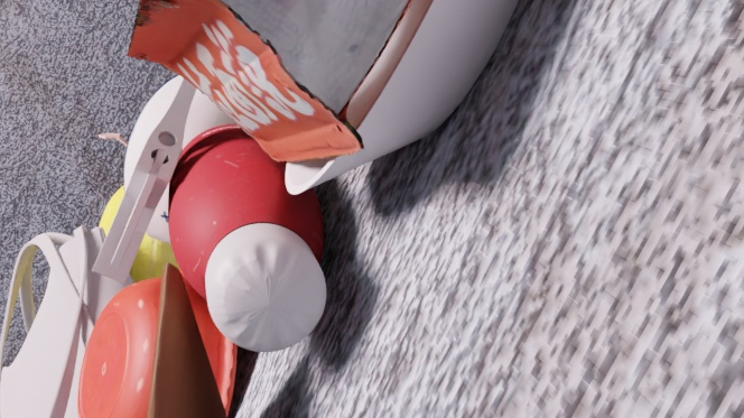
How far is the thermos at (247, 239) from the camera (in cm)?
47.5
